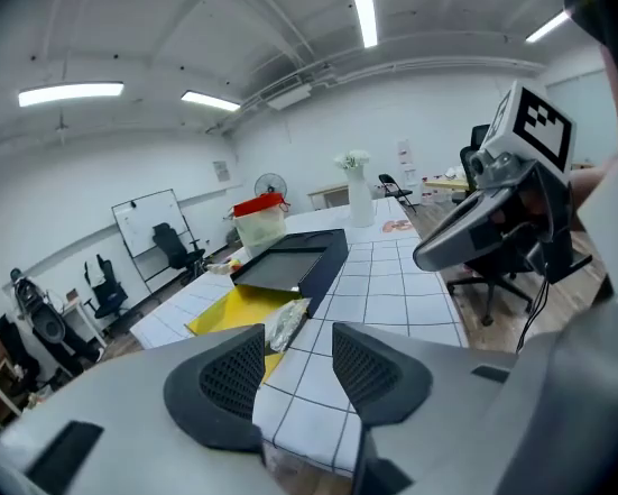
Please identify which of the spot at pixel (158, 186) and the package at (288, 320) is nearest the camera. the package at (288, 320)
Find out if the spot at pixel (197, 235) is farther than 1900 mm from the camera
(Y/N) Y
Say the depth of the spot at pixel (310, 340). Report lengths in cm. 25.4 cm
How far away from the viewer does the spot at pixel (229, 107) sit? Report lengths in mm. 2439 mm
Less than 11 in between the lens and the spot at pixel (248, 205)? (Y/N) N
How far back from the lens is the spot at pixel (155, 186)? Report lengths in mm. 2391 mm
